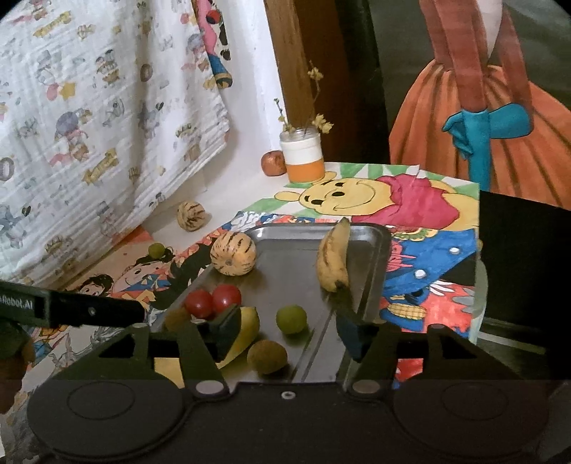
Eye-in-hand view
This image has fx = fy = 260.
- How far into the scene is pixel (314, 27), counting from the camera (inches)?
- about 18.9 in
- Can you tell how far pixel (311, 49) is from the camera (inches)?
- about 19.4 in
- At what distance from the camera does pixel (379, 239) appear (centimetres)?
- about 29.0 cm
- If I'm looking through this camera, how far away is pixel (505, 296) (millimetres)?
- about 672 mm
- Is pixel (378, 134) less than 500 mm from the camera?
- no
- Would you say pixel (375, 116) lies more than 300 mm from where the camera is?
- yes
